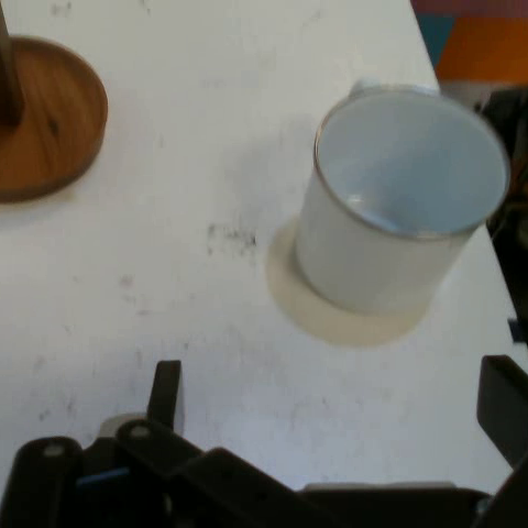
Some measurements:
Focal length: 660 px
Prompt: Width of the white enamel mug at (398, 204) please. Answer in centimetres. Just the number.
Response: 9.1

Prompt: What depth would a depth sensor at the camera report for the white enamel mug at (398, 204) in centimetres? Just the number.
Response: 46.0

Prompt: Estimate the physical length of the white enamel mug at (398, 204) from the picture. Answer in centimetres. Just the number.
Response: 13.9

